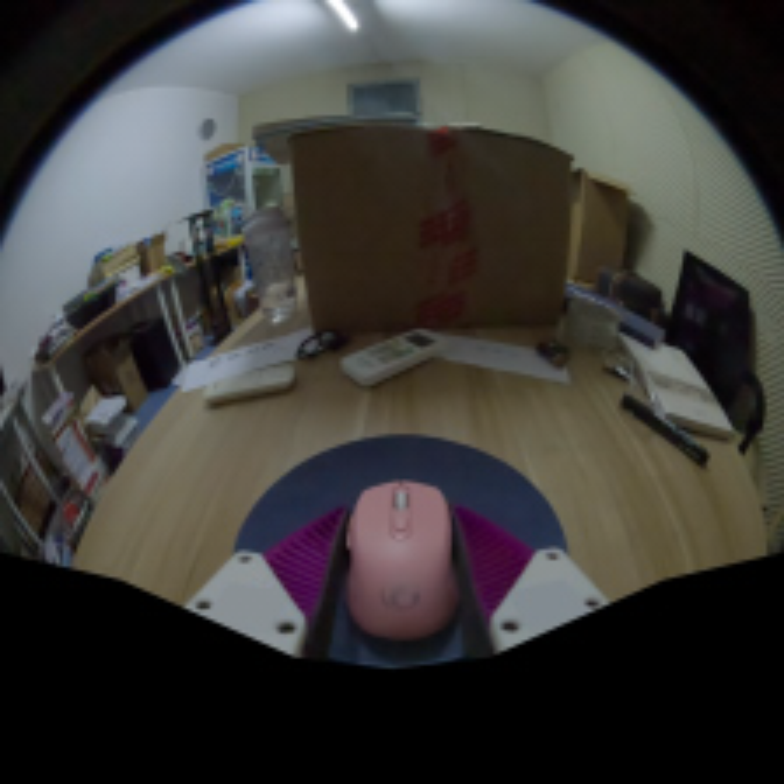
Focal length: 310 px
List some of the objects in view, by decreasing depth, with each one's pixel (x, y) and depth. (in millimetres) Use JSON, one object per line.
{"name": "cardboard box", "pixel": [152, 253], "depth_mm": 1590}
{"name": "cardboard box", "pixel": [600, 204], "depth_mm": 1339}
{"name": "clear plastic container", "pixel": [267, 232], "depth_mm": 439}
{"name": "white paper sheet", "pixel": [201, 372], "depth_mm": 396}
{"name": "white paper sheet", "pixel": [509, 358], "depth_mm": 384}
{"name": "cardboard box", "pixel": [397, 225], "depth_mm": 363}
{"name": "white remote control", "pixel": [372, 365], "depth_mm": 350}
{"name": "white remote control", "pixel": [274, 379], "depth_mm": 342}
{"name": "dark blue mouse pad", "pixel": [481, 481], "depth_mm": 223}

